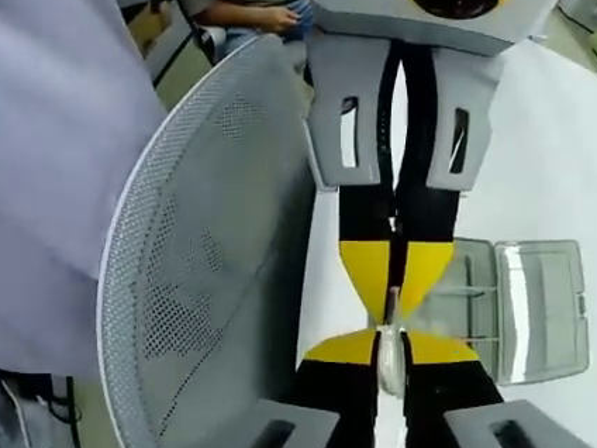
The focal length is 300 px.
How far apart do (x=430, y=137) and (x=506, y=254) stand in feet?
0.817

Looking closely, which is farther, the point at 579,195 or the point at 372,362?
the point at 579,195

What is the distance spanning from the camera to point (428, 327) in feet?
0.936

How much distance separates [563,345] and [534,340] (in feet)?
0.133

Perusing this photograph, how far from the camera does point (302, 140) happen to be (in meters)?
0.351

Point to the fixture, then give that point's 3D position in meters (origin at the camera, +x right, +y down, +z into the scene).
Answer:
[513,314], at (0.218, 0.104, 0.243)

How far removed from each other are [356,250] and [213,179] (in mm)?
176

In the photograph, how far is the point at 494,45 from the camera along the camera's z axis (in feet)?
0.238

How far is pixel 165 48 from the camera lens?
1.550 metres

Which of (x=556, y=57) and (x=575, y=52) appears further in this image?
(x=575, y=52)

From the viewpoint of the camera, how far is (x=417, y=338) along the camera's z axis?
0.307 ft

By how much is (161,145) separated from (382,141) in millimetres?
169

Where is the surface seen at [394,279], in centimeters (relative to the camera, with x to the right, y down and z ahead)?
(4.1, 2.5, 12.2)

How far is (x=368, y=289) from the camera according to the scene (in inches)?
4.81

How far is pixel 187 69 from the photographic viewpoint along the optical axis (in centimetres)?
146.4

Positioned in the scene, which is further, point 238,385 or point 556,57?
point 556,57

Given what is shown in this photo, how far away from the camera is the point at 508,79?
0.433 m

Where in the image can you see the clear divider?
(390, 350)

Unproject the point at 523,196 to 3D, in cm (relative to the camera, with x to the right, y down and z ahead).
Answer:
(32.0, -3.6, 33.8)
